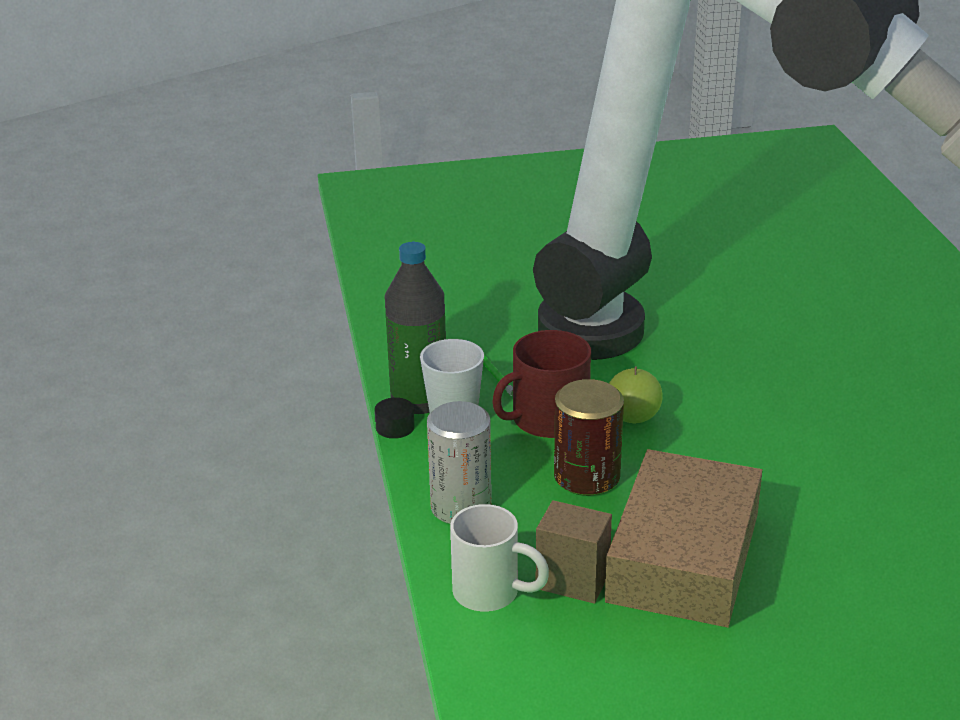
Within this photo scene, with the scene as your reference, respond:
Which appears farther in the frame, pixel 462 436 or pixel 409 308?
pixel 409 308

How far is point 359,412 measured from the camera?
293.1 centimetres

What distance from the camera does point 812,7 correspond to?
1.38 metres

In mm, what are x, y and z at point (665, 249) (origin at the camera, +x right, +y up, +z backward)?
(264, 158, -2066)

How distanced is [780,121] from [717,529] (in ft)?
9.42

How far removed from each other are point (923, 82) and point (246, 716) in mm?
1417

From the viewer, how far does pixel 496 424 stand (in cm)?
171.0

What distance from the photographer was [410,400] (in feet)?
5.65

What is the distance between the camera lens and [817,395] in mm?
1750

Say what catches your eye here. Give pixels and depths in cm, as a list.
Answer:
- can (458, 458): 150.0 cm
- cap (394, 417): 167.8 cm

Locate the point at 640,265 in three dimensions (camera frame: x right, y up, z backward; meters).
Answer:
(0.201, 0.118, -1.815)

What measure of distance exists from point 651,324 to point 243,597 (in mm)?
964

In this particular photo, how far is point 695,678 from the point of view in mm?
1359

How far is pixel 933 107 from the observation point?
55.15 inches

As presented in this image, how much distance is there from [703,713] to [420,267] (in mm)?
604

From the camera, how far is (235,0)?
14.679 feet

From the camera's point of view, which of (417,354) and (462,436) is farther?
(417,354)

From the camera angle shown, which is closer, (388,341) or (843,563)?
(843,563)
